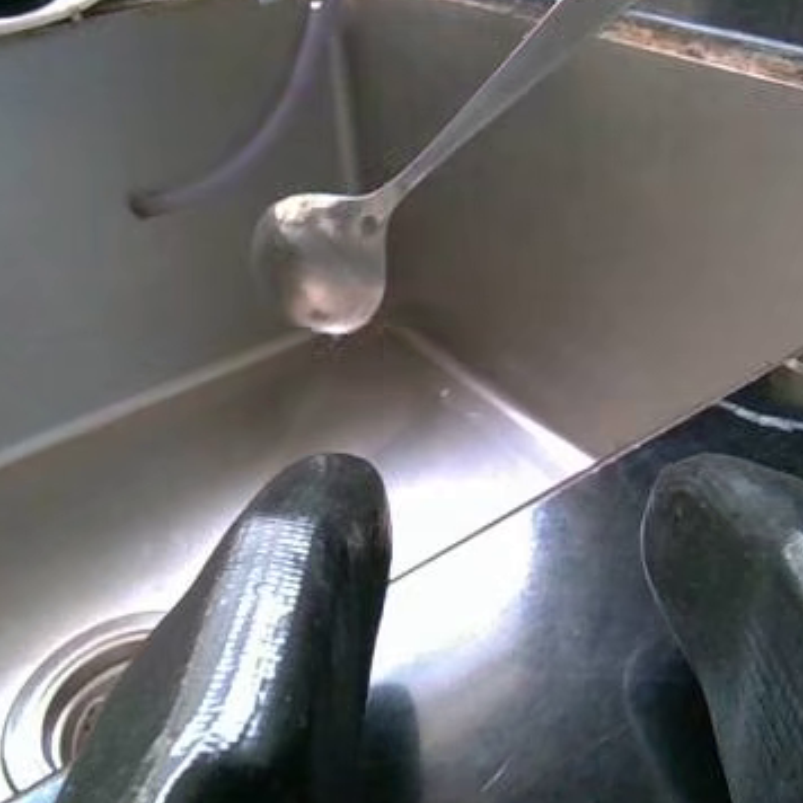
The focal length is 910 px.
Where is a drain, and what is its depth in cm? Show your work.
Pixel: (57, 707)
Edges: (11, 784), (110, 620)
Apparent size = sqrt((110 - 11)^2 + (784 - 620)^2) = 192 px
True size ≈ 8.4 cm
Depth = focal length * true size / apparent size = 910 * 8.4 / 192 = 39.8 cm
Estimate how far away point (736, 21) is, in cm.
34.0
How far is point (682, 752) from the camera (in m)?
0.093
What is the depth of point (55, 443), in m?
0.543
